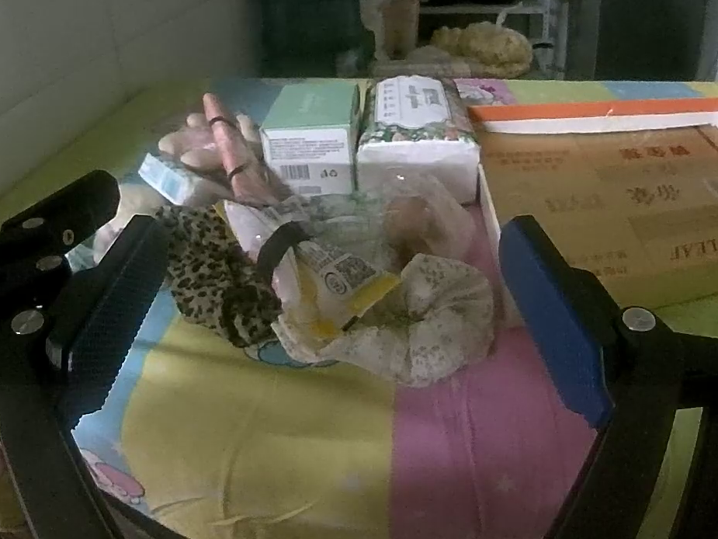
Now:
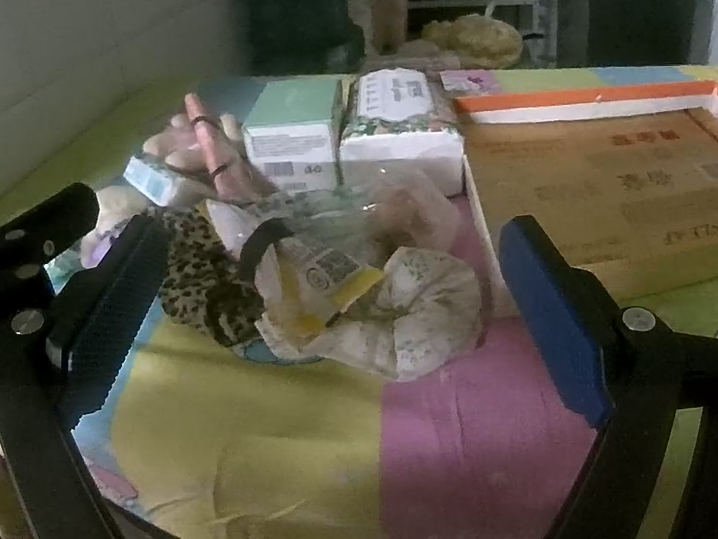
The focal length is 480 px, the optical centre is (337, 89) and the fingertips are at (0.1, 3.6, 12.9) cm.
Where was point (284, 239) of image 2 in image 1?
[302, 242]
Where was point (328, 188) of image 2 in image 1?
[343, 193]
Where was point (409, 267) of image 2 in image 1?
[425, 274]
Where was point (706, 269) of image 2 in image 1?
[711, 284]
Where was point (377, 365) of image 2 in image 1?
[392, 370]
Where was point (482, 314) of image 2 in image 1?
[494, 322]
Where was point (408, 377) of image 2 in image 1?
[422, 382]
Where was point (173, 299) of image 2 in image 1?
[188, 299]
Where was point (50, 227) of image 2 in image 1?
[66, 217]
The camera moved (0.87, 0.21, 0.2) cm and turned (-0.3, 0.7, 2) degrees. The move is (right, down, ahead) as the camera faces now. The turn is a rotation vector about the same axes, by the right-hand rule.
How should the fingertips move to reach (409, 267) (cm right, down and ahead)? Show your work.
Match in image 1: (425, 274)
Lens distortion: too large to triangulate
Depth ≈ 22.1 cm
Right of the camera ≈ 3.5 cm
Down from the camera ≈ 8.7 cm
From the fingertips = (right, down, depth) - fingertips = (3.5, 8.7, 22.1) - (0.1, 3.6, 12.9) = (3.4, 5.1, 9.2) cm
Between the fingers? no
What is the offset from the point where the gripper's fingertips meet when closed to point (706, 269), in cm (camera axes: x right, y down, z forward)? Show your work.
Match in image 1: (711, 284)
Lens distortion: too large to triangulate
Depth ≈ 20.0 cm
Right of the camera ≈ 21.2 cm
Down from the camera ≈ 10.3 cm
From the fingertips = (right, down, depth) - fingertips = (21.2, 10.3, 20.0) - (0.1, 3.6, 12.9) = (21.1, 6.7, 7.1) cm
Between the fingers? no
